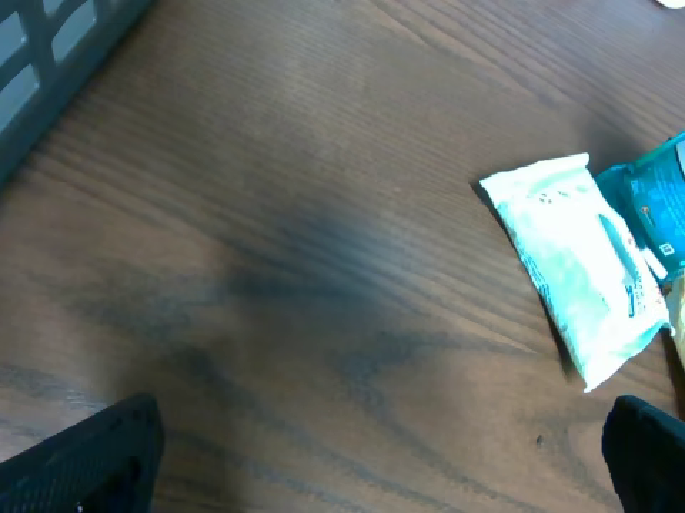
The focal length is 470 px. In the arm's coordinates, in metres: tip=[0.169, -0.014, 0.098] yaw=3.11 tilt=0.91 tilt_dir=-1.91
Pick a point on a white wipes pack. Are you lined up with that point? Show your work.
White wipes pack: pixel (581, 257)
Going straight down, the gripper lands at: (280, 435)
Offset right in the image ≈ 0.138 m
Offset up in the image ≈ 0.086 m
Image right, in the arm's axes = (cos(yaw), sin(yaw)) = (cos(3.11), sin(3.11)) = (-1.000, 0.032)
Image up, in the arm's axes = (-sin(yaw), cos(yaw)) = (-0.032, -1.000)
Move = offset right × image right + offset up × image up = 0.138 × (-1.000, 0.032) + 0.086 × (-0.032, -1.000) = (-0.141, -0.082) m
Target = tip + move = (0.169, -0.014) + (-0.141, -0.082) = (0.028, -0.096) m
Length of the move = √((-0.141)² + (-0.082)²) = 0.163 m
Lined up (within 0.02 m)? 0.163 ≥ 0.02, so no
